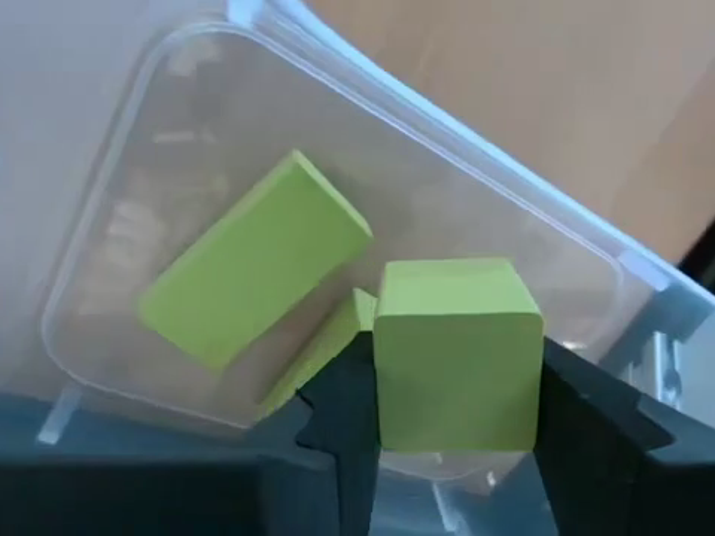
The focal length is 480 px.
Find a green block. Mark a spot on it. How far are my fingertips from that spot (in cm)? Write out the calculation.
Where the fingertips would meet: at (444, 357), depth: about 11.0 cm
Green block: at (461, 326), depth: about 8.3 cm
Ahead = object depth - fingertip depth = 8.3 - 11.0 = -2.7 cm
Right of the fingertips: about 0.0 cm
Down from the fingertips: about -1.0 cm
Total distance = sqrt(ahead^2 + right^2 + down^2) = sqrt((-2.7)^2 + 0.0^2 + (-1.0)^2) = 2.9 cm
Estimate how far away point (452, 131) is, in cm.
14.8
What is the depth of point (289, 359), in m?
0.172
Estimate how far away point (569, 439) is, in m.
0.075
